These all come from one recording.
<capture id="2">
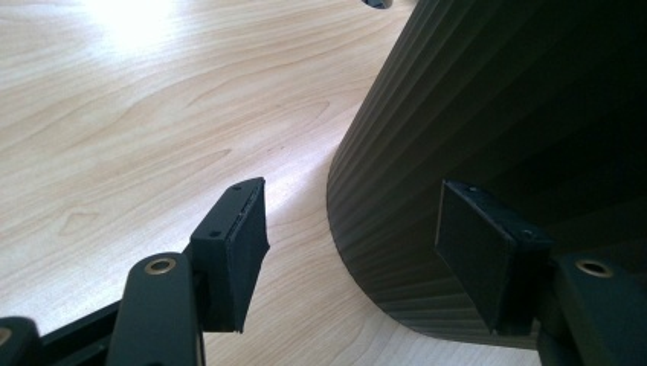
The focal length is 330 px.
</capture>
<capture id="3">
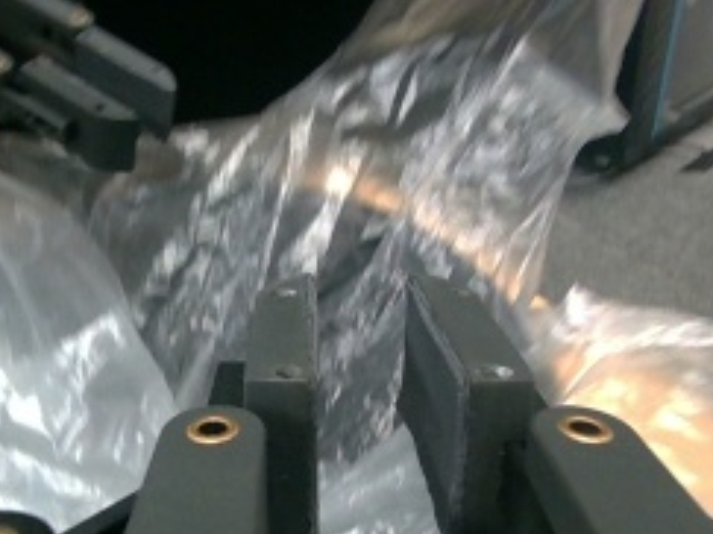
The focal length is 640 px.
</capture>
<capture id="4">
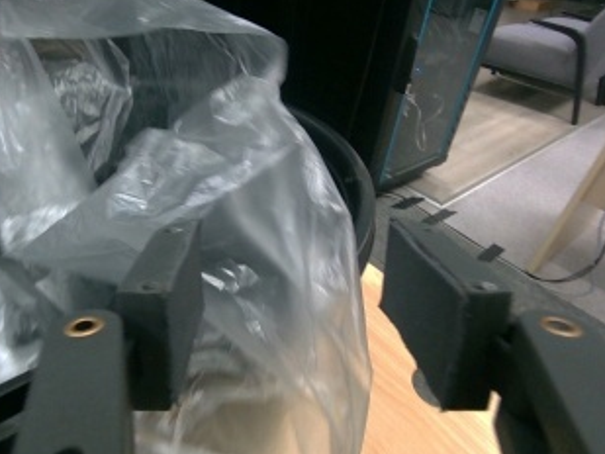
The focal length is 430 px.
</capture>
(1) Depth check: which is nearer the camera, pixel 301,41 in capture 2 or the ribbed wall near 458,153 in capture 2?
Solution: The ribbed wall near 458,153 in capture 2
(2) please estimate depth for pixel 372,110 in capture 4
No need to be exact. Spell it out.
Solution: One hundred fifty-five centimetres
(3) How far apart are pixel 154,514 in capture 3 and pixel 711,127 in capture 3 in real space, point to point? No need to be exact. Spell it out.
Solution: One hundred ninety-eight centimetres
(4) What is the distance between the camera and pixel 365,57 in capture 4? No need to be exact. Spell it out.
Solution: One hundred forty-one centimetres
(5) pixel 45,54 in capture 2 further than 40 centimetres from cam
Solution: No
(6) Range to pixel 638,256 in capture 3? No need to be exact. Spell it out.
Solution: One hundred forty-six centimetres
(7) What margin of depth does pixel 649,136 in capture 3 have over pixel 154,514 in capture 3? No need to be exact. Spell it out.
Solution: One hundred fifty-six centimetres
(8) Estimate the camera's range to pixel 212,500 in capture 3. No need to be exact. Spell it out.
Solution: Six centimetres
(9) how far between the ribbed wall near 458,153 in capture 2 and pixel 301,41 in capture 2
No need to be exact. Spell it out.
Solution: Twenty-five centimetres
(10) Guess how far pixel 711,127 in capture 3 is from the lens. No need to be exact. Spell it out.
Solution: One hundred seventy-six centimetres
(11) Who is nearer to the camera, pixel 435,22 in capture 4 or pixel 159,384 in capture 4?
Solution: Pixel 159,384 in capture 4
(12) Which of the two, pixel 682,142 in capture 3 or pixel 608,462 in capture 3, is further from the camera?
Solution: Pixel 682,142 in capture 3
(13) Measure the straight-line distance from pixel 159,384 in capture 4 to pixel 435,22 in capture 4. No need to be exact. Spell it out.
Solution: One hundred seventy-one centimetres
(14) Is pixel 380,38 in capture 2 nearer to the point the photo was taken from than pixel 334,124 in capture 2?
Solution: No
